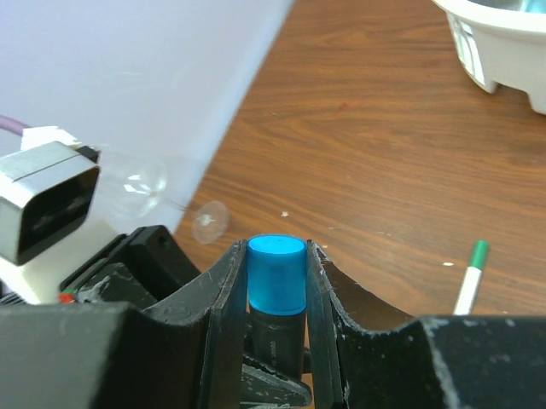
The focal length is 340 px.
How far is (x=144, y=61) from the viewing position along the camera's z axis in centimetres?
55.0

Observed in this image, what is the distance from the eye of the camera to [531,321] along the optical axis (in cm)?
3.4

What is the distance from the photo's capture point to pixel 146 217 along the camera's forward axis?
24.54 inches

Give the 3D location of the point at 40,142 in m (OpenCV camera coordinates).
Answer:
(-0.111, -0.031, 0.154)

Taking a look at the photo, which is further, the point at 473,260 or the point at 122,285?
the point at 473,260

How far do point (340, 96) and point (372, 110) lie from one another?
67 millimetres

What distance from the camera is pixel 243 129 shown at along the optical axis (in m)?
0.633

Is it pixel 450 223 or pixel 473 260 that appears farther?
pixel 450 223

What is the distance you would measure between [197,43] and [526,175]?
21.72 inches

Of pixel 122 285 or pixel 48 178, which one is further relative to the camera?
pixel 122 285

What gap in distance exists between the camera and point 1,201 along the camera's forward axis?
0.403 ft

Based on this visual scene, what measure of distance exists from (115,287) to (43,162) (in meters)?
0.062

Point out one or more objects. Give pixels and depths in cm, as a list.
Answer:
- blue cap (276, 274): 13.9 cm

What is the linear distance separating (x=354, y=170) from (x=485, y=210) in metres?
0.170

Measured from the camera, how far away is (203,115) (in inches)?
25.84

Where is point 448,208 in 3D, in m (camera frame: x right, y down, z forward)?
(0.193, -0.002, 0.382)

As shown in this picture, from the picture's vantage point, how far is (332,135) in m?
0.513

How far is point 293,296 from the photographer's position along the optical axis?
0.483ft
